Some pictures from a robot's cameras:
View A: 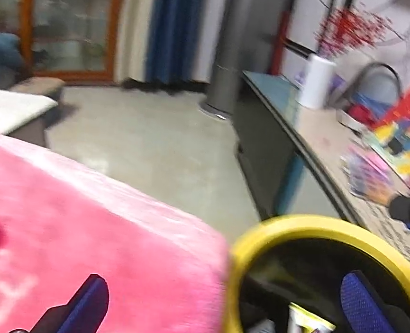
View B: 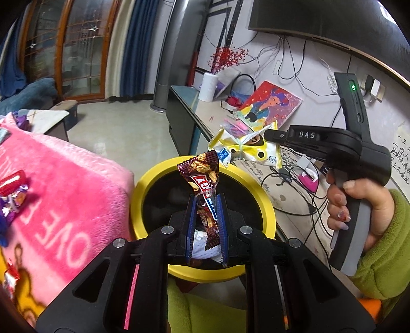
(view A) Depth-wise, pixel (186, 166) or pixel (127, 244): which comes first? Pixel (127, 244).
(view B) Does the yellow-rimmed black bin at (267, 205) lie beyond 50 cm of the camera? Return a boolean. False
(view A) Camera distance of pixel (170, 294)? ~18.5 cm.
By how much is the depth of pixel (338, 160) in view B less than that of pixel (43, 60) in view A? 201.1 cm.
